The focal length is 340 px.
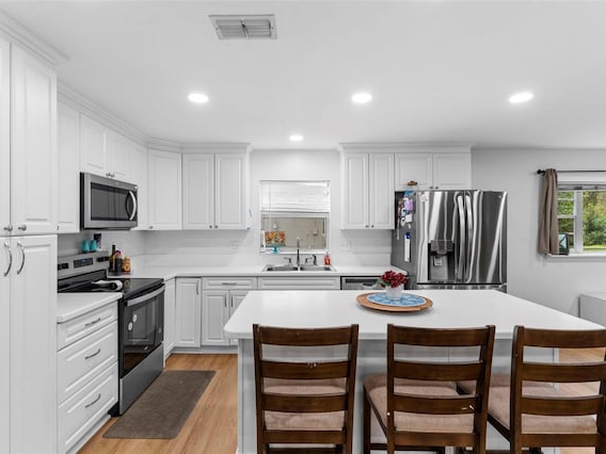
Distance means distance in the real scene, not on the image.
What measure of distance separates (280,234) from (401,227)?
1581 mm

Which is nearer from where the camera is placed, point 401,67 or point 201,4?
point 201,4

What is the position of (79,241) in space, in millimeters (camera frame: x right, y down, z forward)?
(-2081, 135, 3104)

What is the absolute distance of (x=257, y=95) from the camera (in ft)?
8.70

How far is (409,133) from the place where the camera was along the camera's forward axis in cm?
376

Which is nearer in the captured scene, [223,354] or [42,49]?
[42,49]

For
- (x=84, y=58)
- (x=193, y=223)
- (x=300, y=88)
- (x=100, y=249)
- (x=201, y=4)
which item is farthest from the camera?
(x=193, y=223)

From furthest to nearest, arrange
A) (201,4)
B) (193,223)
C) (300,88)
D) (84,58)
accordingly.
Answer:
(193,223) → (300,88) → (84,58) → (201,4)

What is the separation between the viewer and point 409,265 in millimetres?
3811

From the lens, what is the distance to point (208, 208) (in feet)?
13.7

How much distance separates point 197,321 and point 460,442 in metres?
3.01

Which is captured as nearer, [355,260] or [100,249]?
[100,249]

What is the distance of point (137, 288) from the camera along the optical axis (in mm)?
2789

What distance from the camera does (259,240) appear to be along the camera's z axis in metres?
4.55

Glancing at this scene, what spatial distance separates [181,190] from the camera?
13.6ft

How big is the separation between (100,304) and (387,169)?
10.9 ft

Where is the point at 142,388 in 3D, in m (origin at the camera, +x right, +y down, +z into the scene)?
(-1.38, 1.39, 2.88)

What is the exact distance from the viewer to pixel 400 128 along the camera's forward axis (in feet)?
11.7

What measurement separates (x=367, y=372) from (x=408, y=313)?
435 millimetres

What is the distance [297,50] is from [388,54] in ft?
1.82

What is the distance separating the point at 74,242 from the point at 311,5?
2.81m

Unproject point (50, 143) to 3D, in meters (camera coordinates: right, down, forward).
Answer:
(-1.45, -0.48, 1.91)

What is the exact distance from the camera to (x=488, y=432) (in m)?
1.82
